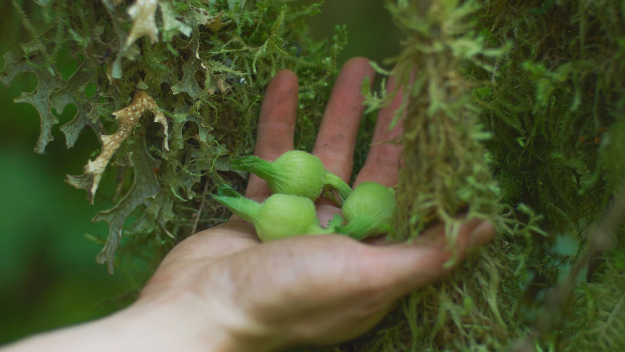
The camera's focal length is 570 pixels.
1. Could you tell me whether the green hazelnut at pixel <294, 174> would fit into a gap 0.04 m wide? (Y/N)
Y.
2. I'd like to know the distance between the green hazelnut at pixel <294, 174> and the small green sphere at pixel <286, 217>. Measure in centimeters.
~2.7 cm.
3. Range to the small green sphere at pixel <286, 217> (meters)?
~0.227 m.
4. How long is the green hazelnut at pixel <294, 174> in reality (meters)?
~0.052 m.
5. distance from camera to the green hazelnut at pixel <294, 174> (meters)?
~0.248 m.
